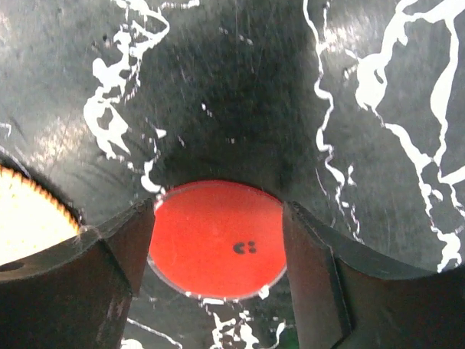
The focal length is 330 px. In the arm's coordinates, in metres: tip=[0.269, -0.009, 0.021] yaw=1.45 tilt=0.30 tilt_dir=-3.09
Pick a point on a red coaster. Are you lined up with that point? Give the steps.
Red coaster: at (216, 249)
Spot straight below the gripper: (216, 198)
Gap right in the picture ~ -0.001 m
Gap up in the picture ~ -0.034 m
Picture right, in the arm's axes = (cos(yaw), sin(yaw)) = (cos(1.45), sin(1.45)) = (0.121, 0.993)
Picture up, in the arm's axes = (-sin(yaw), cos(yaw)) = (-0.993, 0.121)
Move = gap right * picture right + gap up * picture up = -0.001 * (0.121, 0.993) + (-0.034) * (-0.993, 0.121) = (0.034, -0.005) m
New position = tip + move = (0.269, -0.009) + (0.034, -0.005) = (0.303, -0.014) m
Distance to move = sqrt(0.034**2 + (-0.005)**2) = 0.034 m
Lined up (within 0.02 m)? 0.034 >= 0.02, so no
